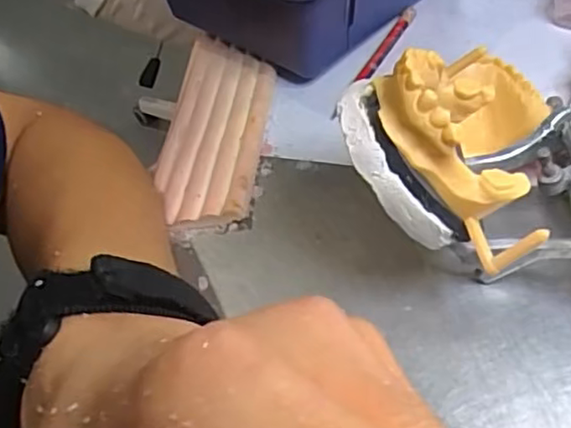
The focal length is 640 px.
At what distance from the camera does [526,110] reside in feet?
1.060

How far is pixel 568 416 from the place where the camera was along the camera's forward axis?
243mm

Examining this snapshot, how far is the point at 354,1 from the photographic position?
1.170ft

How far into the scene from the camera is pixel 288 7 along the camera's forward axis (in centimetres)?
33.3

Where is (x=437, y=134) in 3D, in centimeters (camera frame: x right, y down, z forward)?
(5.5, -2.9, 22.7)

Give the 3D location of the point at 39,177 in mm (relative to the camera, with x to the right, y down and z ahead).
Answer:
(-107, -17, 294)

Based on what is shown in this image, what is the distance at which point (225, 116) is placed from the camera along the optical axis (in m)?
0.379

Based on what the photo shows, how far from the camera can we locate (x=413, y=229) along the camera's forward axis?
0.802ft

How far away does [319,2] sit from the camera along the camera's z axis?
0.334m

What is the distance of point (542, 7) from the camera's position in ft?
1.356

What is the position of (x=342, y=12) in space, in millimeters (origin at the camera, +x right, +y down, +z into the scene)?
(32, -115, 355)

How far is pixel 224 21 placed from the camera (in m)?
0.397
